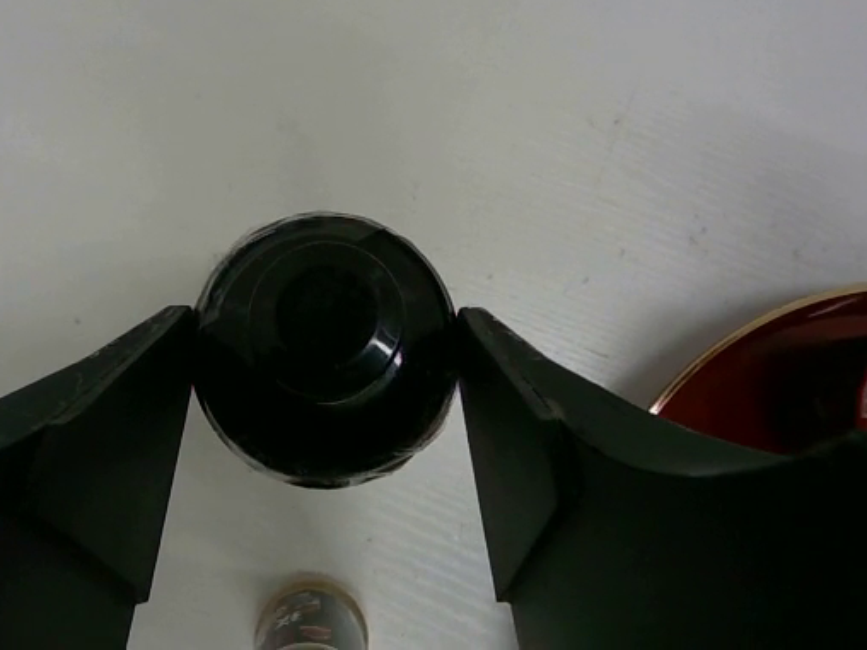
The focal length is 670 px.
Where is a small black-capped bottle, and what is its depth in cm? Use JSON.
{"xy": [326, 384], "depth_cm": 12.6}
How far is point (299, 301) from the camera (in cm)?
12.8
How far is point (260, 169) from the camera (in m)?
0.277
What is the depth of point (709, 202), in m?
0.281
